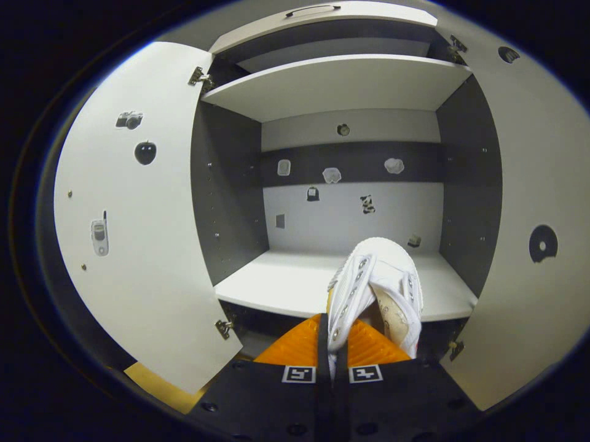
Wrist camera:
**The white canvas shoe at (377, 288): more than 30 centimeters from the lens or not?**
no

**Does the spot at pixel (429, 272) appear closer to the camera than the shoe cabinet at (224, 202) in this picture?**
yes

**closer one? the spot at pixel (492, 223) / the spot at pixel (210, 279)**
the spot at pixel (492, 223)

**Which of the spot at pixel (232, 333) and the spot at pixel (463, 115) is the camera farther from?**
the spot at pixel (232, 333)

